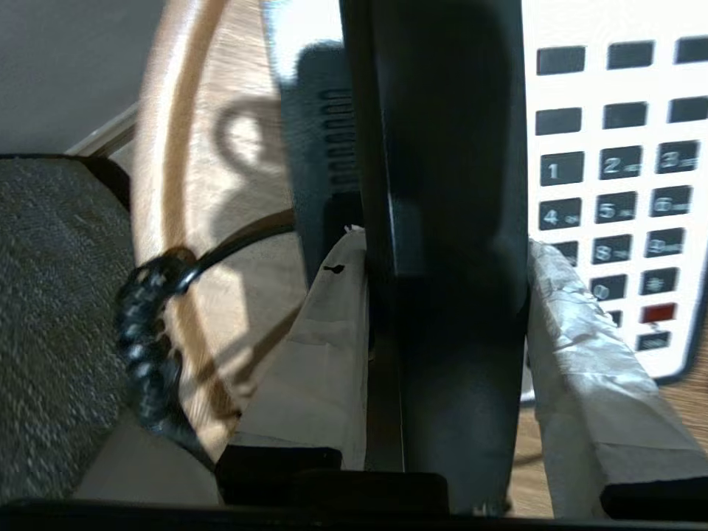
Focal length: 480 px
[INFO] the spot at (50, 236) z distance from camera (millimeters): 520
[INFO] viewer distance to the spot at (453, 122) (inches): 4
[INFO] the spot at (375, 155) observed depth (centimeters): 11
